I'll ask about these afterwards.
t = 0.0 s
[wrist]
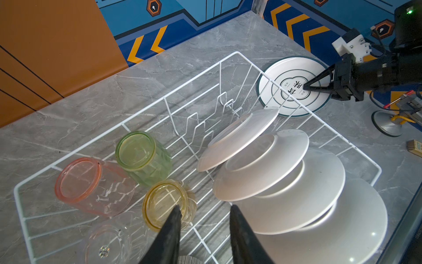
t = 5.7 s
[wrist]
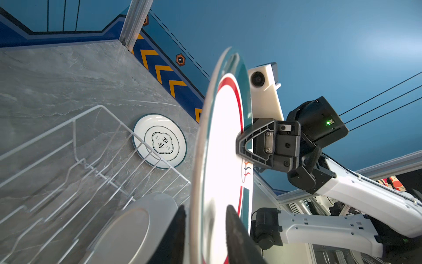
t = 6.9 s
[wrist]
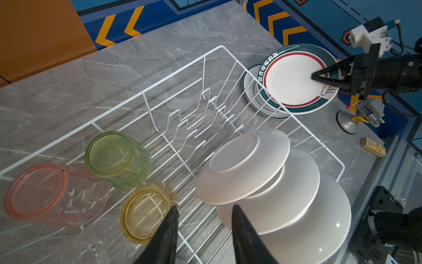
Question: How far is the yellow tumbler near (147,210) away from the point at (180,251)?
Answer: 14.2 centimeters.

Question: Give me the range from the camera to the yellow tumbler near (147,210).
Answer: 19.3 centimeters.

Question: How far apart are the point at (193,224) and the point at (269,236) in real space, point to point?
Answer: 14.9 centimeters.

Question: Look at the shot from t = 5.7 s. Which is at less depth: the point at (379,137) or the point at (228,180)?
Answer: The point at (228,180).

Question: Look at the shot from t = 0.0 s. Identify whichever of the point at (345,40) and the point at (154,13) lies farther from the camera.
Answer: The point at (154,13).

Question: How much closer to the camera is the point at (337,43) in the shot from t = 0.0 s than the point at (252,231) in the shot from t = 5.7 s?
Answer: 8.5 centimeters.

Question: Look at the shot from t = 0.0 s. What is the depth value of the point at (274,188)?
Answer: 21.1 centimeters.

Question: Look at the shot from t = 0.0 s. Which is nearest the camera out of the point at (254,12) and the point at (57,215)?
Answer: The point at (57,215).

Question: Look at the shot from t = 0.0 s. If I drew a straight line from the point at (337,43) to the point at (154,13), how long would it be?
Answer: 49.0 centimeters.

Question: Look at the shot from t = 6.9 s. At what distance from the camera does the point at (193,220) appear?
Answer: 29.7 centimeters.

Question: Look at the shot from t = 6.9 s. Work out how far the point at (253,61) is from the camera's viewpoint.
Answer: 49.0 centimeters.

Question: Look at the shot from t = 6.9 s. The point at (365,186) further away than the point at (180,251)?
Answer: Yes.

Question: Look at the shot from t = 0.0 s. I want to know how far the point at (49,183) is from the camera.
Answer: 31.8 centimeters.

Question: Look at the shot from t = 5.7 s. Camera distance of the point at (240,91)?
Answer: 16.0 centimeters.

